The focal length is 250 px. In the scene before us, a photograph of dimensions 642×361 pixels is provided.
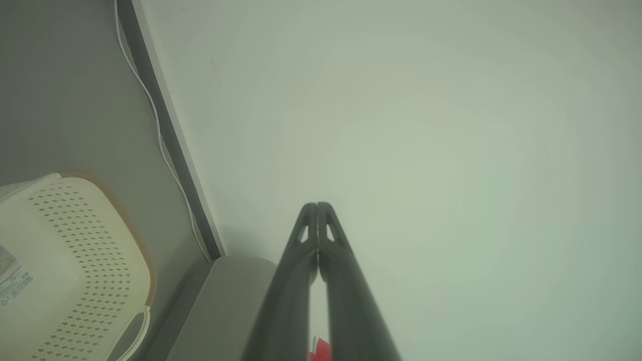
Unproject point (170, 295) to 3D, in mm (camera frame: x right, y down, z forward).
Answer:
(-479, 326, 749)

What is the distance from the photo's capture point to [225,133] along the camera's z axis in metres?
0.75

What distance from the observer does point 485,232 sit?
2.796 ft

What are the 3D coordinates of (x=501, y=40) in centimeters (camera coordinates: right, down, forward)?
(43.5, -36.9, 57.8)

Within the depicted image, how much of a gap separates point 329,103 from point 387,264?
0.66m

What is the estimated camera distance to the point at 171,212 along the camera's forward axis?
0.78 meters

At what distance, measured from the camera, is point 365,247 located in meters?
0.94

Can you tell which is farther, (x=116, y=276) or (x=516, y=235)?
(x=516, y=235)

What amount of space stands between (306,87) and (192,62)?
0.32 metres

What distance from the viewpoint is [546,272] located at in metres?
0.91

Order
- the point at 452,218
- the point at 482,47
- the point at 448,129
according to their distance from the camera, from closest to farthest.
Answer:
the point at 482,47, the point at 448,129, the point at 452,218

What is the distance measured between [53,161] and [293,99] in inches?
21.18

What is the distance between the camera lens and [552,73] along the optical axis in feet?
1.98

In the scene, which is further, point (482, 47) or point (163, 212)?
point (163, 212)

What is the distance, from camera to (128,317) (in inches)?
17.25

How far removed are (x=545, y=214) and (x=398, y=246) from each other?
1.620 ft

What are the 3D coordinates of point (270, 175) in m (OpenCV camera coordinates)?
(-0.175, -0.052, 0.815)

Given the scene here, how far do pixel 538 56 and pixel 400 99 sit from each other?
352 millimetres

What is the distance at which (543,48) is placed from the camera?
0.58 metres

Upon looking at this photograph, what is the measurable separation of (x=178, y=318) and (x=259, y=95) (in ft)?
2.18

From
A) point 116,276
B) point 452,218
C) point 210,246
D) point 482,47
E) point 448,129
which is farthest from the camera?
point 210,246

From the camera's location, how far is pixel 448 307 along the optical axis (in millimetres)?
1080

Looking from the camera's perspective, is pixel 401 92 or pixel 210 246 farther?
pixel 210 246
